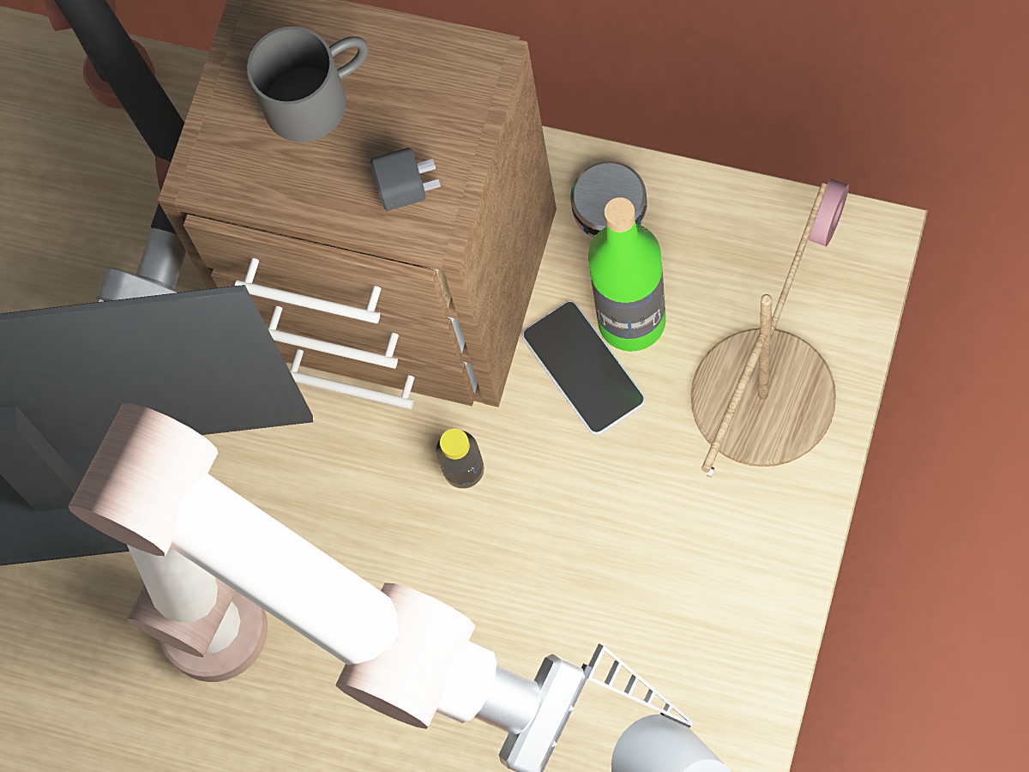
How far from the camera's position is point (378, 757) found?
2525 mm

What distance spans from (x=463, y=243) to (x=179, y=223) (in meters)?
0.30

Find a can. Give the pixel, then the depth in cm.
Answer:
(604, 189), 268.0 cm

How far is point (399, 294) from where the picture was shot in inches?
92.19

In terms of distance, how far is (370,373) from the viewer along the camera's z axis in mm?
2614

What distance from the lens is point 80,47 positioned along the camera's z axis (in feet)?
9.31

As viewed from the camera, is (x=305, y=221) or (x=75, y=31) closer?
(x=305, y=221)

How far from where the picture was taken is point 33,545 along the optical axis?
8.616ft

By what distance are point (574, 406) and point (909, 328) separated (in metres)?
1.02

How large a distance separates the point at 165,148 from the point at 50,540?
448mm

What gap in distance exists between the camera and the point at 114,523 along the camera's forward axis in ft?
6.22

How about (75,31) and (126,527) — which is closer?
(126,527)

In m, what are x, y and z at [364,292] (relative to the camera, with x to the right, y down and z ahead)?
(-0.148, -0.093, 2.362)

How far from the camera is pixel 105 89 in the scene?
2776mm

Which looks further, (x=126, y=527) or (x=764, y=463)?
(x=764, y=463)

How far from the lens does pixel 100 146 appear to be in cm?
279.2

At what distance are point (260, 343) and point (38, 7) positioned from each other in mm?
1698

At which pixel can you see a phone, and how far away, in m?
(583, 368), 2.640 m

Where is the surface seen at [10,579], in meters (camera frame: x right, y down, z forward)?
(-0.552, 0.212, 2.626)
